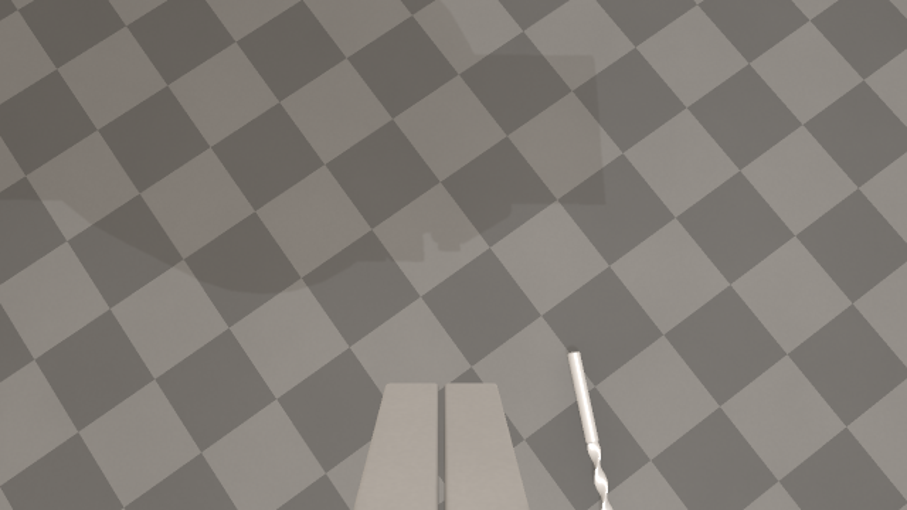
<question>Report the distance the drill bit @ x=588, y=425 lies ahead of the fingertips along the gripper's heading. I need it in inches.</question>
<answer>2.9 in</answer>
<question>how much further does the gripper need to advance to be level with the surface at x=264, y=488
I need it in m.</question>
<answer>0.070 m</answer>
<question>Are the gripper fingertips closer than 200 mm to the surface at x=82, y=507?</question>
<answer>Yep</answer>
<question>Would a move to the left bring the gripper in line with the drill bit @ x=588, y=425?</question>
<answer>Nope</answer>
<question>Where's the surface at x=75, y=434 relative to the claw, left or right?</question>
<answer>Left</answer>
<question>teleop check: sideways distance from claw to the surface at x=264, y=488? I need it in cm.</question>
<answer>Left 4.4 cm</answer>
